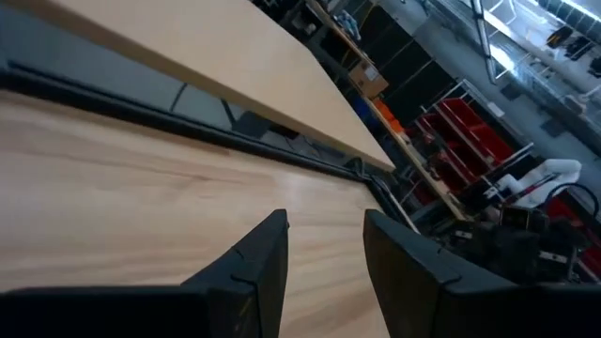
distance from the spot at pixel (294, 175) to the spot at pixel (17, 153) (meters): 0.39
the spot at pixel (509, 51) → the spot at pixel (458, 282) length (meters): 4.95
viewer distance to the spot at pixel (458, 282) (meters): 0.06
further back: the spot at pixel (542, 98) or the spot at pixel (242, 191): spot at pixel (542, 98)
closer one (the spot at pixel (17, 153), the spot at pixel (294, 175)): spot at pixel (17, 153)
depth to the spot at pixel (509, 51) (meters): 3.92
